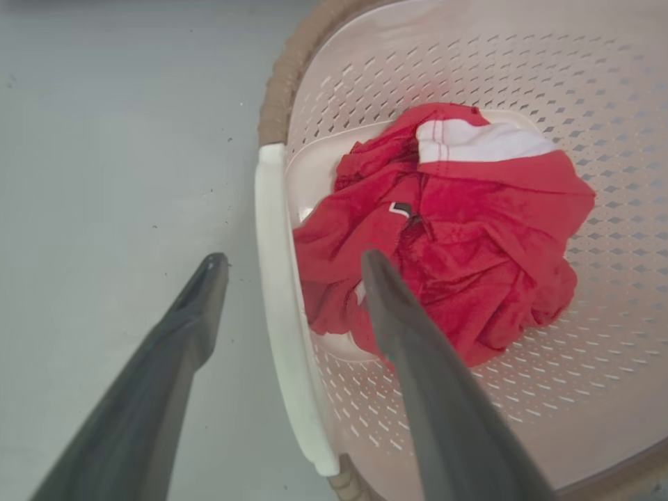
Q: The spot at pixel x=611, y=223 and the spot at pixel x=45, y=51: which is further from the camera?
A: The spot at pixel x=611, y=223, I'd say.
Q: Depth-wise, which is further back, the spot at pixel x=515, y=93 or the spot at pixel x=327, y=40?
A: The farther one is the spot at pixel x=515, y=93.
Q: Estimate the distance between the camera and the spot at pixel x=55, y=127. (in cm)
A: Around 24.5 cm.
